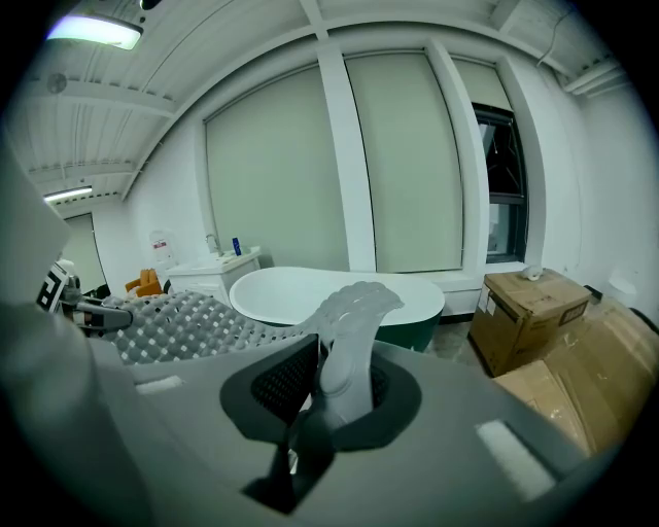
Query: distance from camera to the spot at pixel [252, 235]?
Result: 59.0 inches
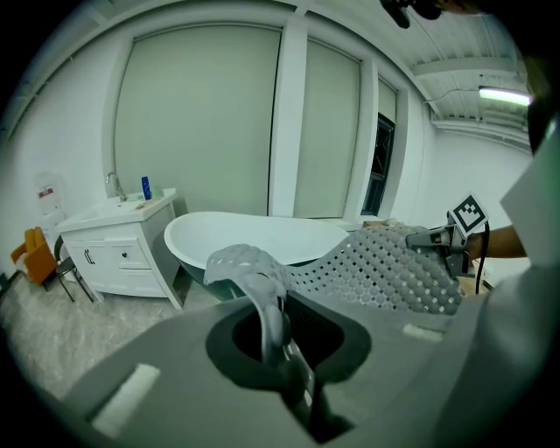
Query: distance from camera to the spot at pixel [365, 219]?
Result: 66.6 inches
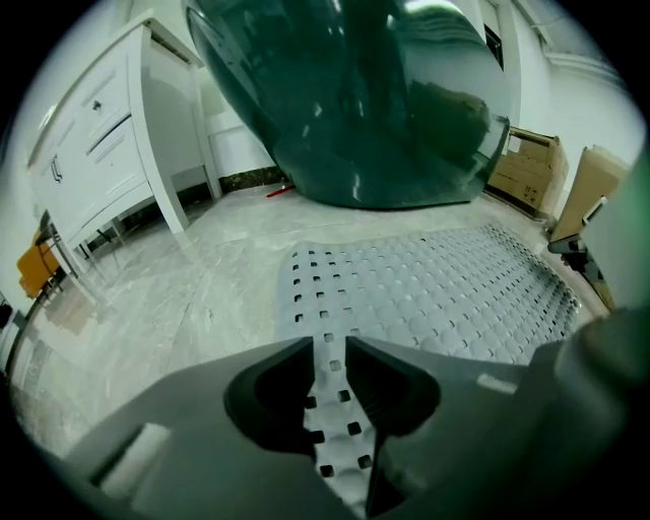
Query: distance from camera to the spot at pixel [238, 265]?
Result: 9.8 inches
